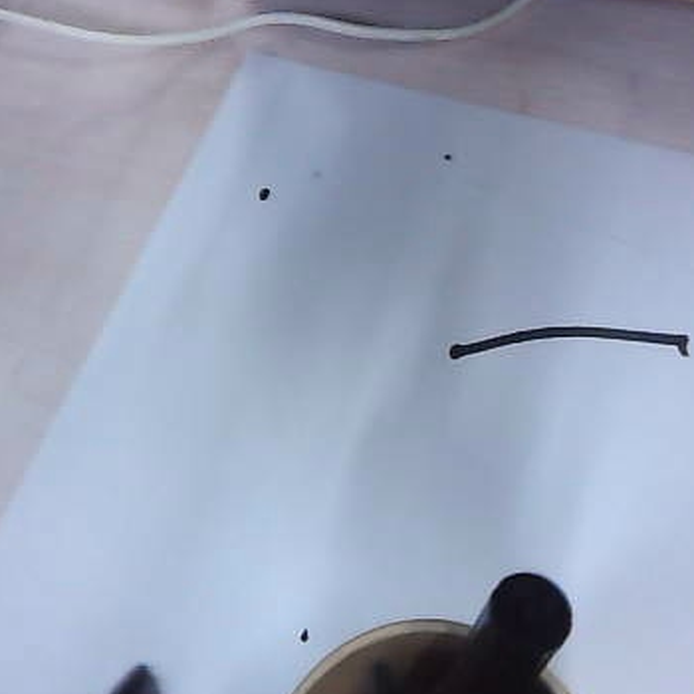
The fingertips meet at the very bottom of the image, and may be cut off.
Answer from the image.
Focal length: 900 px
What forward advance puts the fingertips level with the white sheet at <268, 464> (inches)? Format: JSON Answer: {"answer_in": 7.4}
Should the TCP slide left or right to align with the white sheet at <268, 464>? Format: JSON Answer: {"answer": "left"}
